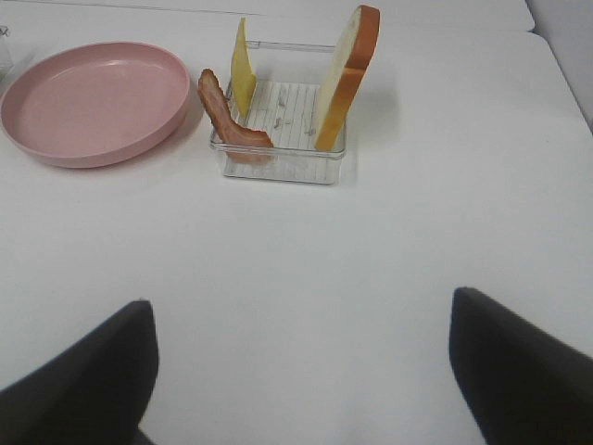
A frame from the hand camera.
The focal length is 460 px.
Measure how far the bread at x=355, y=48 sits above or below the gripper's centerline in the wrist view.
A: up by 55 mm
B: down by 55 mm
Answer: A: up by 55 mm
Measure how far the bacon strip is from the gripper's fingertips.
A: 76 mm
B: 363 mm
C: 166 mm
D: 793 mm
Answer: B: 363 mm
With respect to the gripper, is the bread at x=355, y=48 located on the left or on the right?
A: right
B: left
Answer: A: right
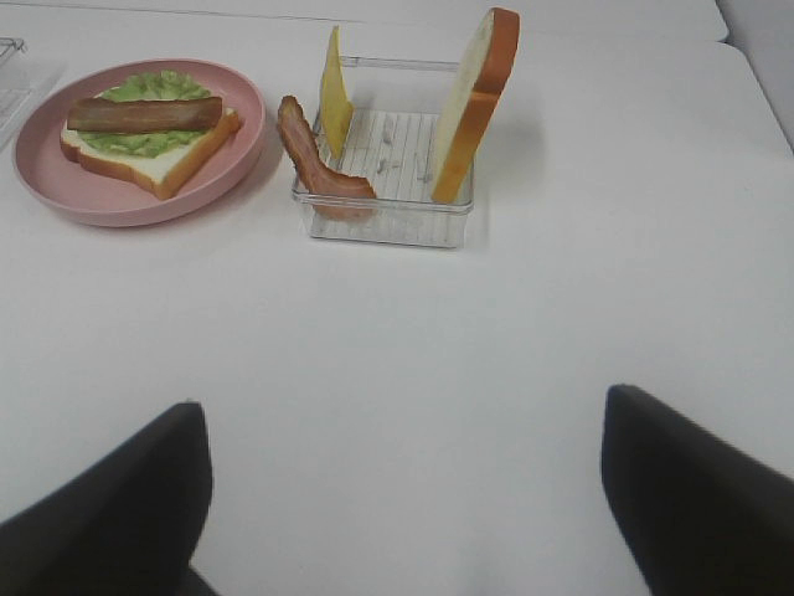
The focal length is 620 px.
Measure how far the bread at x=486, y=65 sits above or below the gripper's centerline in the wrist view.
A: down by 54 mm
B: up by 54 mm
Answer: B: up by 54 mm
With respect to the gripper, is the bread at x=486, y=65 located on the left or on the right?
A: left
B: right
Answer: B: right
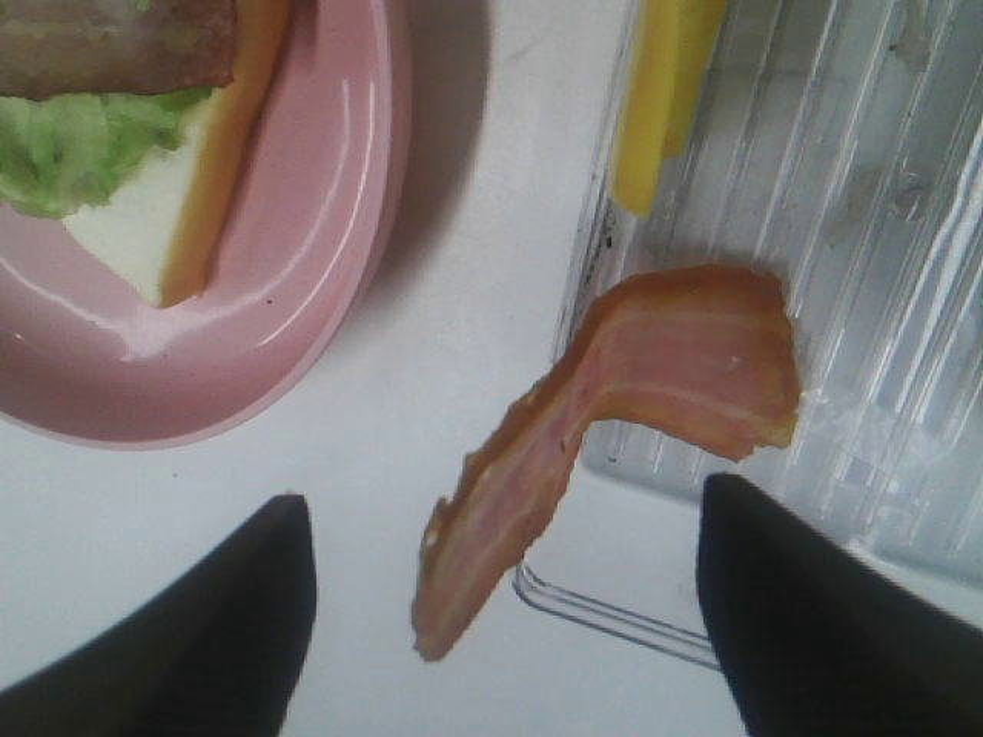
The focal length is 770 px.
Measure how far the bread sits above or below the gripper's centerline in the wrist view.
A: up by 25 mm
B: down by 25 mm
Answer: A: up by 25 mm
With respect to the gripper, is the bacon strip at x=681, y=352 located on the left or on the right?
A: right
B: left
Answer: A: right
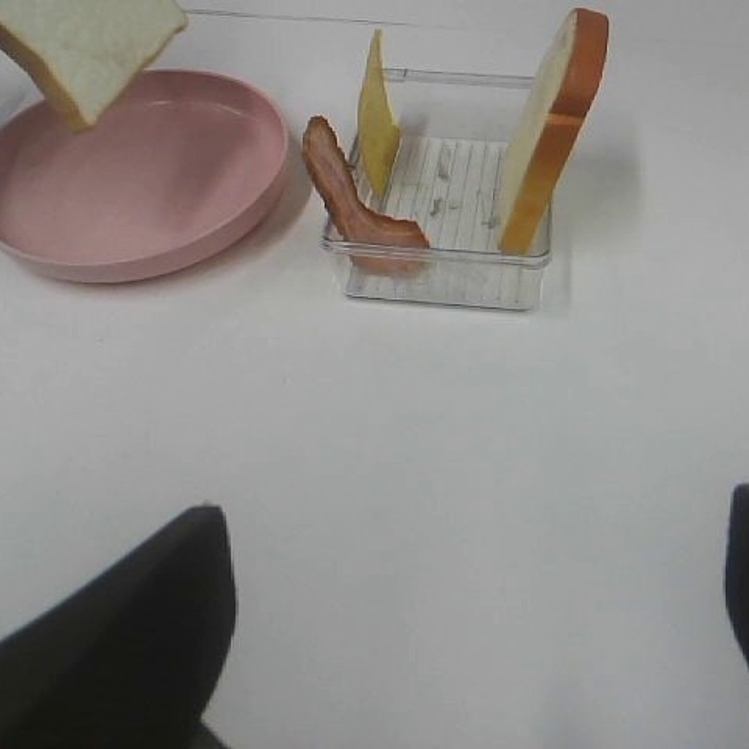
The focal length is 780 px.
Measure how far the bread at x=81, y=47 sits above or below the gripper's centerline in the wrist view.
A: down by 71 mm
B: up by 71 mm
Answer: B: up by 71 mm
With respect to the gripper, is the bread at x=81, y=47 located on the left or on the right?
A: right
B: left
Answer: B: left
